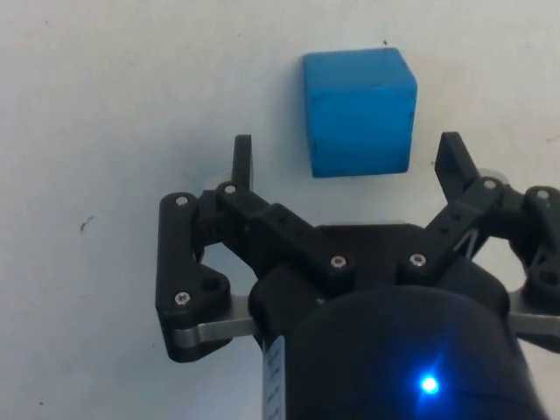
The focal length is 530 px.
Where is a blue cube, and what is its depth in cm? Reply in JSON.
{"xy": [360, 92], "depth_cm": 24.3}
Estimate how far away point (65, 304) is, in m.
0.40
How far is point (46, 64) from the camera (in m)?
0.28
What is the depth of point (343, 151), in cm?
26.1
